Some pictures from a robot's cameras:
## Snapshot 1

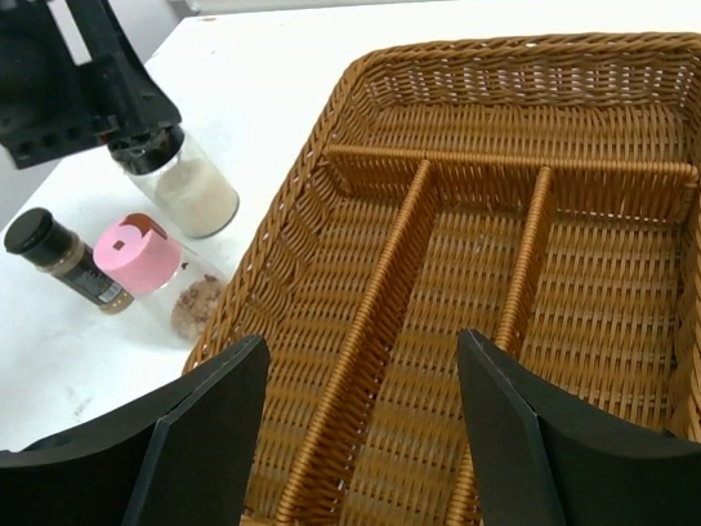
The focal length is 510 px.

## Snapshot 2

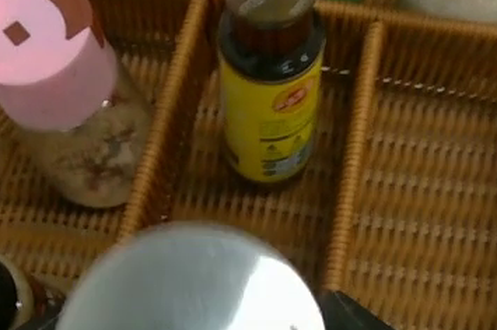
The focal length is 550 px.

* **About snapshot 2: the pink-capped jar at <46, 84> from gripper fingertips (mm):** 96
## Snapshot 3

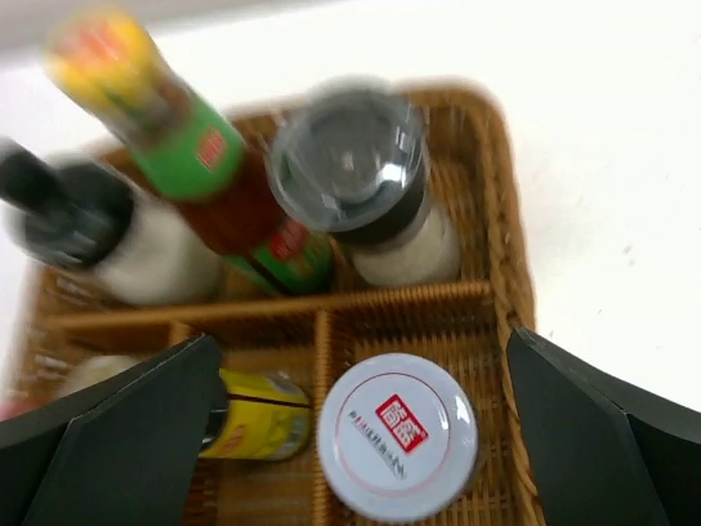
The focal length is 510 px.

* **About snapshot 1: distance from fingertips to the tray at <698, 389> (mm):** 177
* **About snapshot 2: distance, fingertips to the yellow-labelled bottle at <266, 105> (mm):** 87
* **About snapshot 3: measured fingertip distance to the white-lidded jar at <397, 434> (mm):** 60
